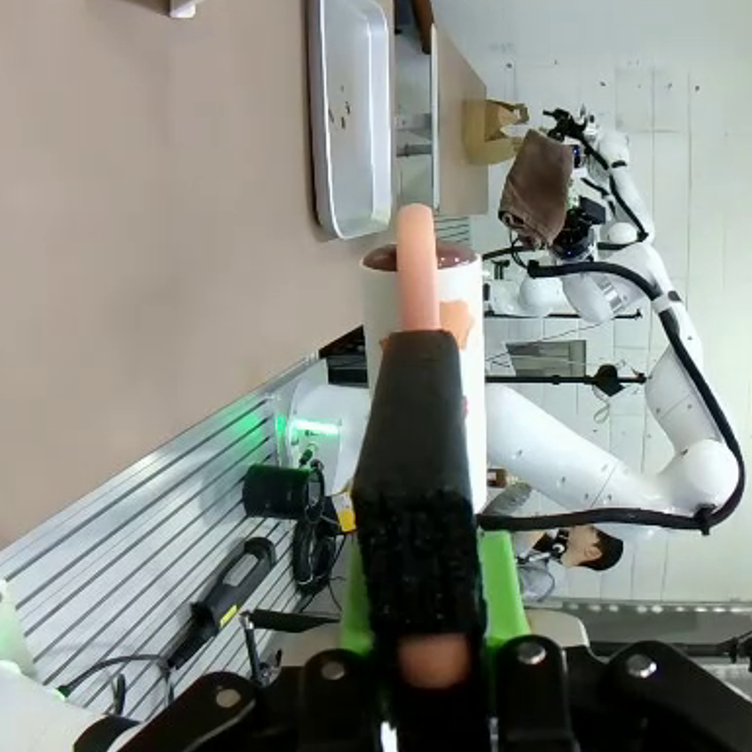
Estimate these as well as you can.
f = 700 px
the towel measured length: 15 cm.
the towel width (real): 9 cm.
